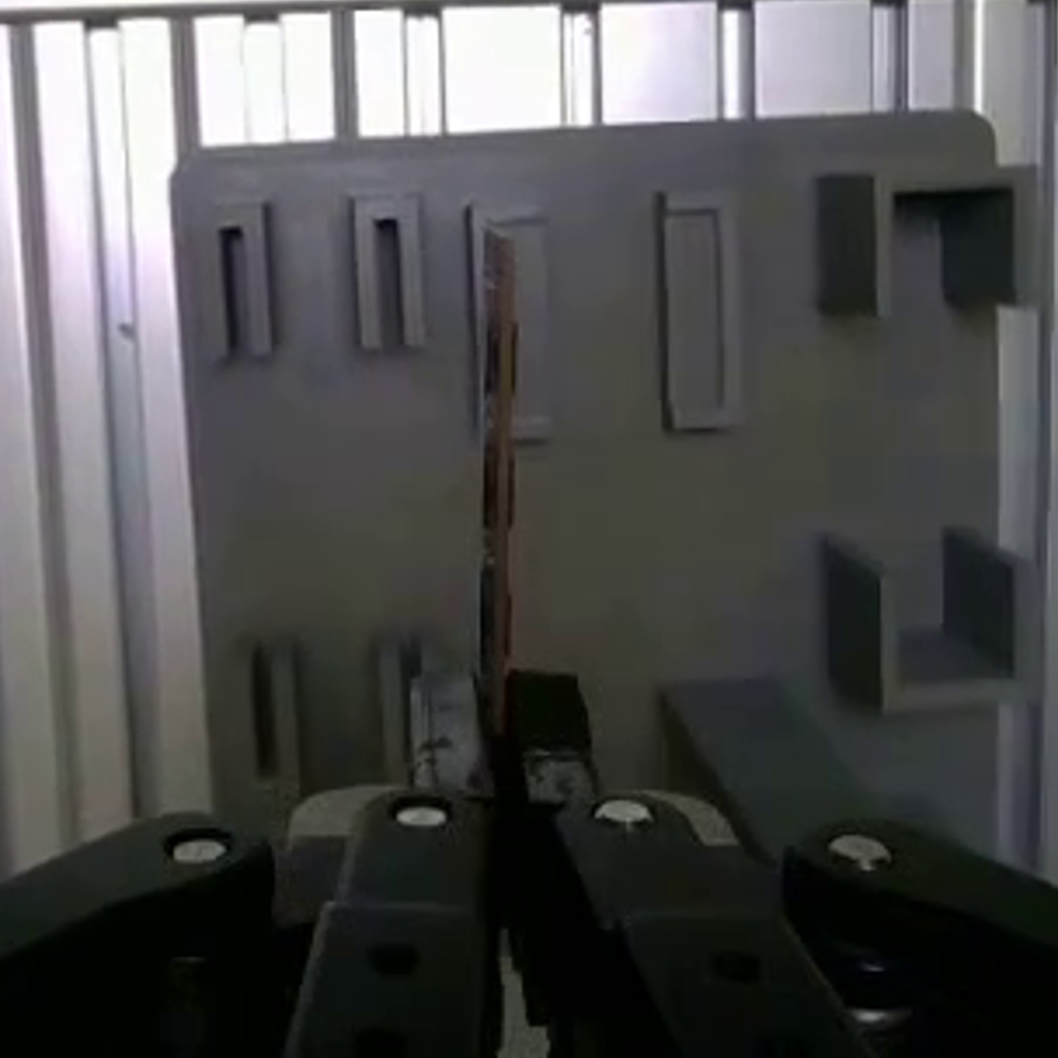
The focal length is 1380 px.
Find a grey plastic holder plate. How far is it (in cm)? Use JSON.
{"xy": [756, 301], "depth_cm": 34.4}
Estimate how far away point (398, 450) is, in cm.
34.6
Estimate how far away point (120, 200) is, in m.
0.345
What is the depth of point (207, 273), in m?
0.323
